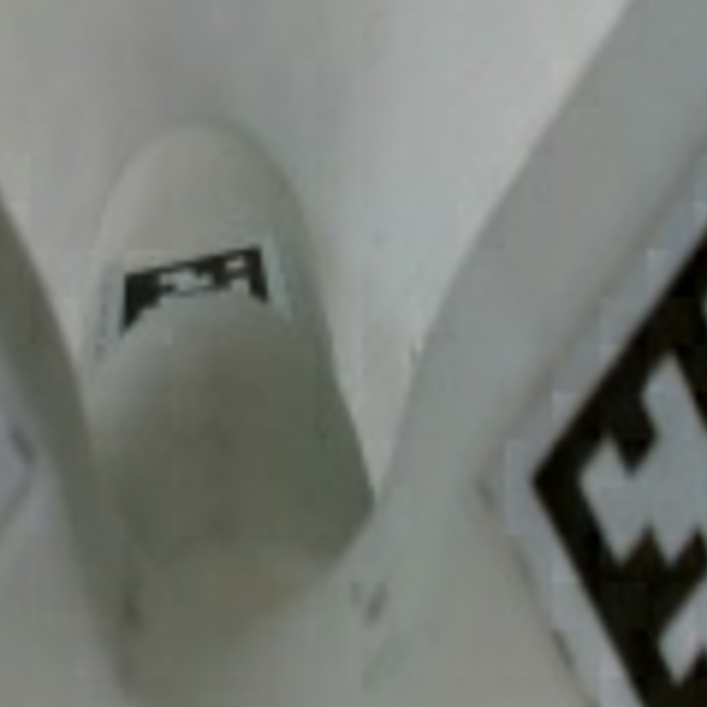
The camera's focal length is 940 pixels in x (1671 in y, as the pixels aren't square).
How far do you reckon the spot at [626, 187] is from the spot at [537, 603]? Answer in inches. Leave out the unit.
0.7

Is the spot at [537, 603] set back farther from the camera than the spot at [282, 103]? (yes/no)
No.

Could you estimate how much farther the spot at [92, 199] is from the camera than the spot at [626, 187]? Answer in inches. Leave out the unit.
3.5

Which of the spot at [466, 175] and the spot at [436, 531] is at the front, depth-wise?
spot at [436, 531]

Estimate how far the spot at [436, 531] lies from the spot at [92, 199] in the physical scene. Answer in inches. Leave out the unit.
4.0

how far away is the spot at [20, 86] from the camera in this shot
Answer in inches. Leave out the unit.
5.7

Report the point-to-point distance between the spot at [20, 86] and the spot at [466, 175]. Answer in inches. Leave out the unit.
2.9

